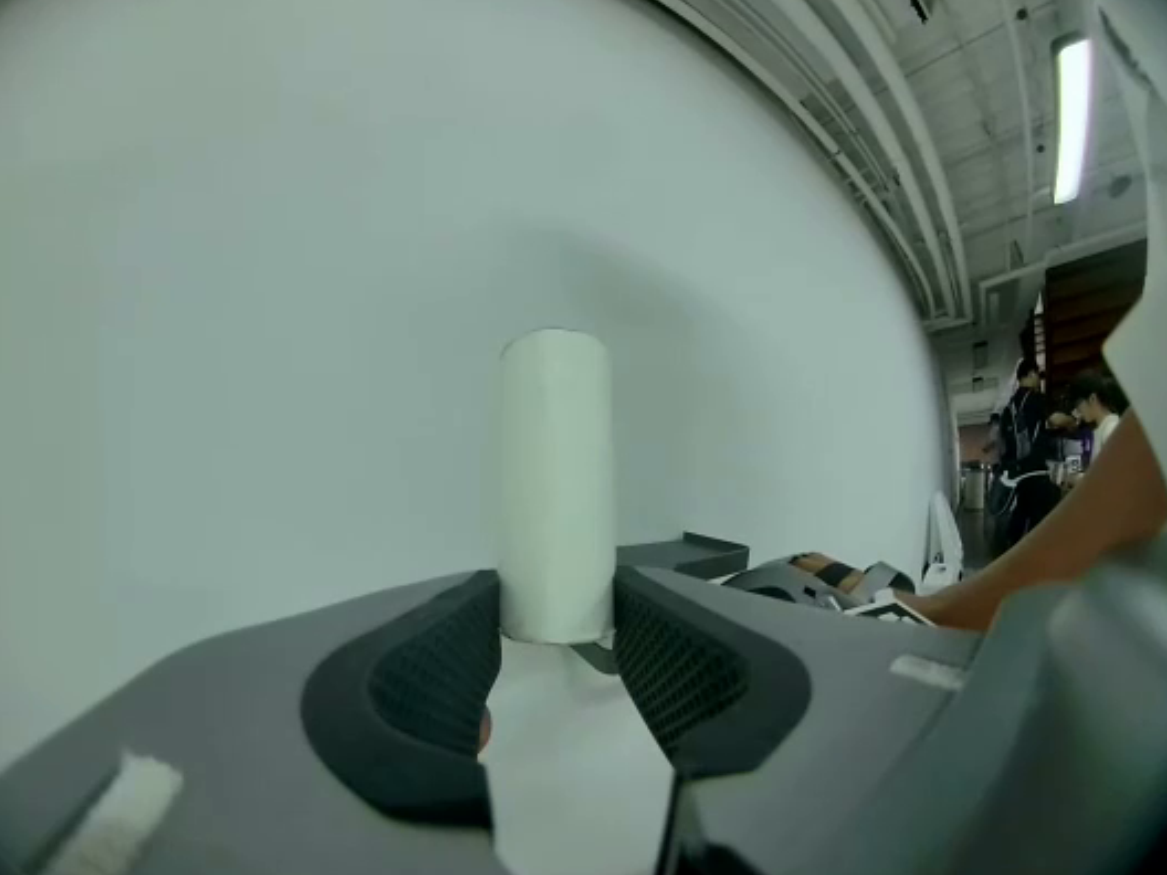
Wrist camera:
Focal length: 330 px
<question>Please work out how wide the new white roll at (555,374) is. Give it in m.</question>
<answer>~0.036 m</answer>
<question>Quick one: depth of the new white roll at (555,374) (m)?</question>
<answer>~0.108 m</answer>
